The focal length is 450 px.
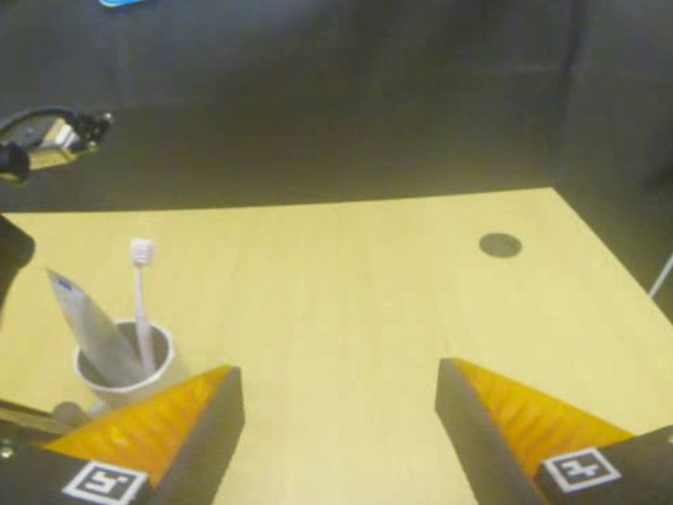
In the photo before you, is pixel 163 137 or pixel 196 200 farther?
pixel 196 200

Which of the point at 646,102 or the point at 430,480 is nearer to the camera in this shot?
the point at 430,480

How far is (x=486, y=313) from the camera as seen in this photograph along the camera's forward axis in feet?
1.419

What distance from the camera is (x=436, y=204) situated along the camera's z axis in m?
0.628

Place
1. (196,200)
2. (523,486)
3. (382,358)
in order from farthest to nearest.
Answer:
(196,200) > (382,358) > (523,486)

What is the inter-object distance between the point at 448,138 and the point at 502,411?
0.526 metres

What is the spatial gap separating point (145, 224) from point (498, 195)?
53.3cm

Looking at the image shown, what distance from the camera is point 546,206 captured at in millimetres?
595

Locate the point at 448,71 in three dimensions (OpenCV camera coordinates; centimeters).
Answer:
(14.6, -25.7, 50.9)

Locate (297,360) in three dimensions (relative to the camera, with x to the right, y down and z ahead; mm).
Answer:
(-35, 115, 400)

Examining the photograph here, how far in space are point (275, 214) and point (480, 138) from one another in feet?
1.039

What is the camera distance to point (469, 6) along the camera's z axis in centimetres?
44.6

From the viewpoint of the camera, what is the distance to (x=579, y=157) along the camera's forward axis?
1.828 feet

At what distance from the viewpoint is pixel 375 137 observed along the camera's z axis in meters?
0.582

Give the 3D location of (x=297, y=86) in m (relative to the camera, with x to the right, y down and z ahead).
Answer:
(-0.051, -0.244, 0.539)

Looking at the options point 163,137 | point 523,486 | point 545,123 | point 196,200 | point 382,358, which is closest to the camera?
point 523,486

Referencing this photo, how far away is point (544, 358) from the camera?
1.215ft

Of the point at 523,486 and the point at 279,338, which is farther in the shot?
the point at 279,338

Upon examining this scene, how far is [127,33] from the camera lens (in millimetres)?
508

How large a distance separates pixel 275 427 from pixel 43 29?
0.707 metres

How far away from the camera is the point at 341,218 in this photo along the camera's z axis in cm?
61.6

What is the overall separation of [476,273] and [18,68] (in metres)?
0.789

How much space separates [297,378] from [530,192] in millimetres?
470
